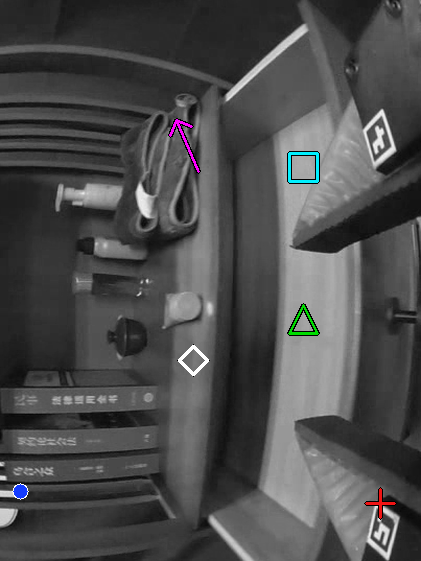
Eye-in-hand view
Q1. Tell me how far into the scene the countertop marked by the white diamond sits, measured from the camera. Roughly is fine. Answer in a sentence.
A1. The estimated depth of the countertop marked by the white diamond from the camera is 39 cm.

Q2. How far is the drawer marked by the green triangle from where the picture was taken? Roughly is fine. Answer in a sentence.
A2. Looking through the camera, the drawer marked by the green triangle is about 38 cm away.

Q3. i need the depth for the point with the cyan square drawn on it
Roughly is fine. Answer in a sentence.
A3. In camera coordinates, the point with the cyan square drawn on it has a depth of 39 cm.

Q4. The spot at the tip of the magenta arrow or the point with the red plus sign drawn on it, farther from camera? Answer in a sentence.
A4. Comparing the point with the red plus sign drawn on it and the spot at the tip of the magenta arrow, the more distant object is the spot at the tip of the magenta arrow.

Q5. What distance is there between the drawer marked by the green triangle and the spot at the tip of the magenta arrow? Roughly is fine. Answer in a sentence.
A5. The direct distance between the drawer marked by the green triangle and the spot at the tip of the magenta arrow works out to 30 cm.

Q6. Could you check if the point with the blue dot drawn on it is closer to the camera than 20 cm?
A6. no

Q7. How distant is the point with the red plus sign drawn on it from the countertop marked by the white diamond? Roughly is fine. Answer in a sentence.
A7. The distance of the countertop marked by the white diamond from the point with the red plus sign drawn on it is about 33 cm.

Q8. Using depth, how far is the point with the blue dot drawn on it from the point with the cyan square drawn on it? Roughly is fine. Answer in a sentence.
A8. Measured point to point, the point with the blue dot drawn on it and the point with the cyan square drawn on it are 63 cm apart.

